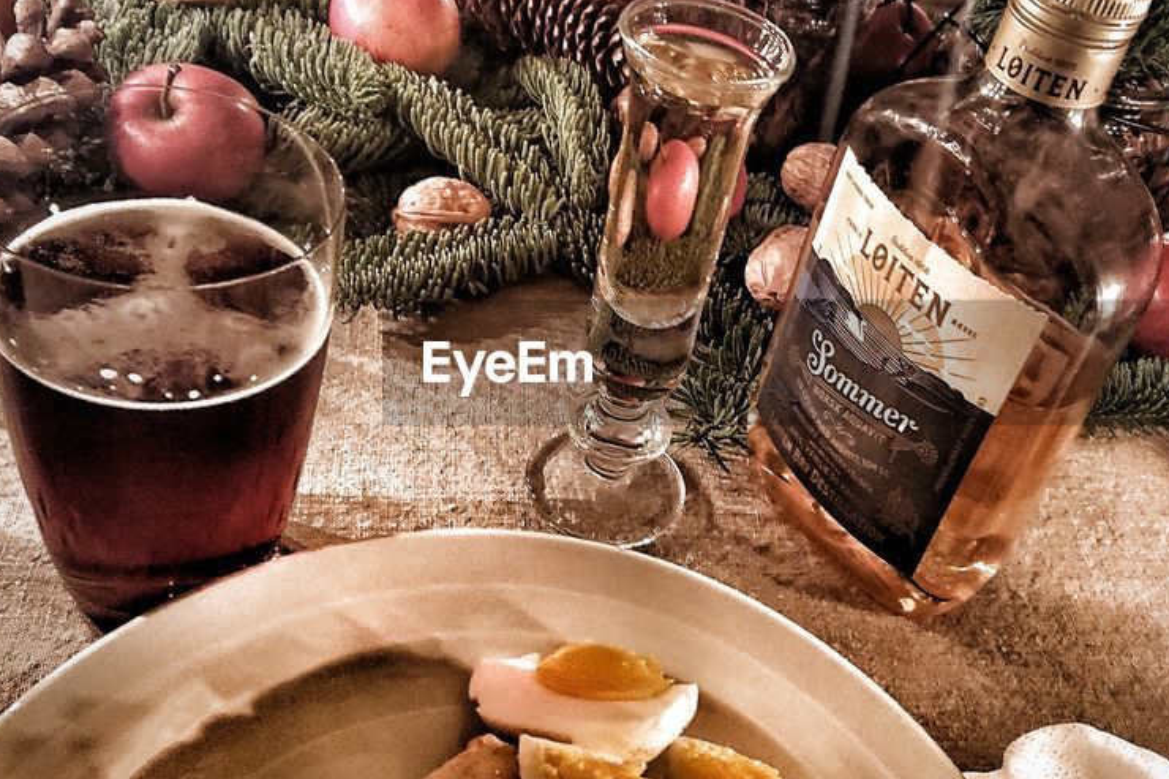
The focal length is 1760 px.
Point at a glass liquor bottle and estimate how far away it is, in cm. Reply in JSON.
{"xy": [969, 283], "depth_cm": 46.1}
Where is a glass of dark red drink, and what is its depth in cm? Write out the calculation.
Position in the image: (152, 324)
Edges: (144, 86), (165, 599)
Size in pixels = √((165 - 144)² + (599 - 86)²) = 513 px
True size ≈ 12.7 cm
Distance from the camera = focal length × true size / size in pixels = 1760 × 12.7 / 513 = 43.6 cm
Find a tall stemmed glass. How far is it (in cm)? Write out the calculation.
Position in the image: (657, 258)
Edges: (597, 536), (714, 2)
Size in pixels = √((714 - 597)² + (536 - 2)²) = 547 px
True size ≈ 15.6 cm
Distance from the camera = focal length × true size / size in pixels = 1760 × 15.6 / 547 = 50.2 cm
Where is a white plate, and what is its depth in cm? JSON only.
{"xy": [370, 710], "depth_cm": 44.6}
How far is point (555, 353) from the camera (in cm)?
58.6
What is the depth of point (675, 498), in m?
0.55
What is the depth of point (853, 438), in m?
0.51
